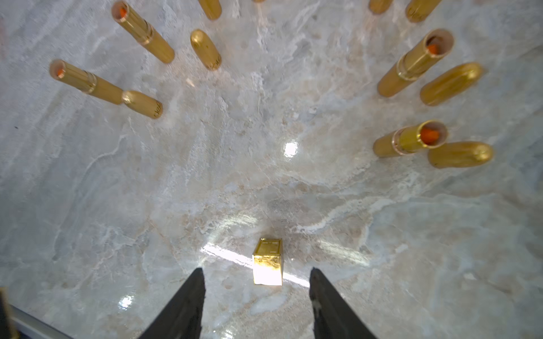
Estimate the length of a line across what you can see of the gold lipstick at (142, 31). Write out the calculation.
Physical size ~ 1.8 cm
Endpoints: (135, 39), (150, 24)
Size in the image = sqrt((150 - 135)**2 + (39 - 24)**2) = 21 px
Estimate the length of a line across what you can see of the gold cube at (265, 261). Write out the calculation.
Physical size ~ 2.2 cm
Endpoints: (253, 261), (282, 261)
Size in the image = 282 - 253 = 29 px
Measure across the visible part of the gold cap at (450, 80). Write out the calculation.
Physical size ~ 1.8 cm
Endpoints: (445, 72), (458, 94)
Size in the image = sqrt((458 - 445)**2 + (94 - 72)**2) = 26 px
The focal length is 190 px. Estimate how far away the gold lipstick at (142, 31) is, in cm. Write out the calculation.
Depth = focal length * physical size / size in the image = 190 * 1.8 / 21 = 16.3 cm
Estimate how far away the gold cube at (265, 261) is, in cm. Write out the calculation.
Depth = focal length * physical size / size in the image = 190 * 2.2 / 29 = 14.4 cm
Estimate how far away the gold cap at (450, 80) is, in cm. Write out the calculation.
Depth = focal length * physical size / size in the image = 190 * 1.8 / 26 = 13.2 cm
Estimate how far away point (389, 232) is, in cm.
16.8
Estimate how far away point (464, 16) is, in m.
0.162
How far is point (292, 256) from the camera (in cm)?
18.1
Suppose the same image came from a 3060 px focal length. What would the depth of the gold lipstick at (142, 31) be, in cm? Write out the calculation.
Depth = focal length * physical size / size in the image = 3060 * 1.8 / 21 = 262.3 cm
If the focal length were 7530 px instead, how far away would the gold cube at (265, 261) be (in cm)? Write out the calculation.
Depth = focal length * physical size / size in the image = 7530 * 2.2 / 29 = 571.2 cm
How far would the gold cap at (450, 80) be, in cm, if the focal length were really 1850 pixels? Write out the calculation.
Depth = focal length * physical size / size in the image = 1850 * 1.8 / 26 = 128.1 cm
